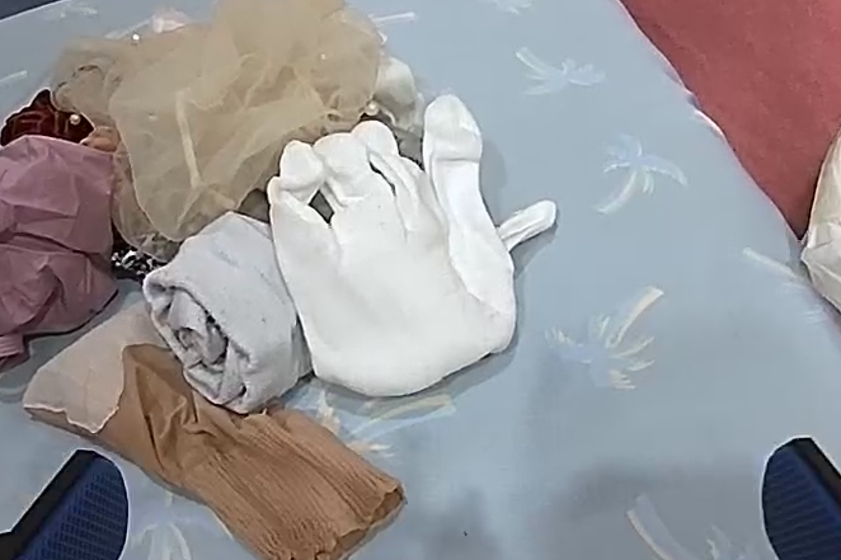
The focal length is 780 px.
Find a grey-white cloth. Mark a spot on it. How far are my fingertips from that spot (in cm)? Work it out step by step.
Where the fingertips would meet: at (444, 429), depth ≈ 13.1 cm
Grey-white cloth: at (220, 304), depth ≈ 24.5 cm
Forward = object depth − fingertip depth = 24.5 − 13.1 = 11.4 cm
Right of the fingertips ≈ -7.3 cm
Down from the fingertips ≈ -1.0 cm
Straight-line distance = √(forward² + right² + down²) = √(11.4² + (-7.3)² + (-1.0)²) = 13.6 cm
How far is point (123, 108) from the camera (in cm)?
25.5
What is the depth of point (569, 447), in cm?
24.8
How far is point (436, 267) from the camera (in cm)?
26.5
